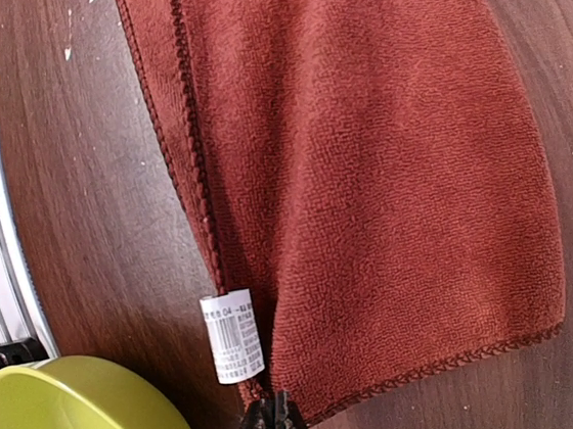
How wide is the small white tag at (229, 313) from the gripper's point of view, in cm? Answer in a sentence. To grasp the small white tag at (229, 313), the gripper must open about 1.4 centimeters.
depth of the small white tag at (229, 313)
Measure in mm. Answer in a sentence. From the lens, the small white tag at (229, 313) is about 96 millimeters away.
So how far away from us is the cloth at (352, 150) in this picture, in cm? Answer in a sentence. Seen from the camera, the cloth at (352, 150) lies at a depth of 10.7 centimeters.
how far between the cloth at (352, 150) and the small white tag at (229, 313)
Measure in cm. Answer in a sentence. In the real scene, the cloth at (352, 150) and the small white tag at (229, 313) are separated by 6.3 centimeters, point to point.
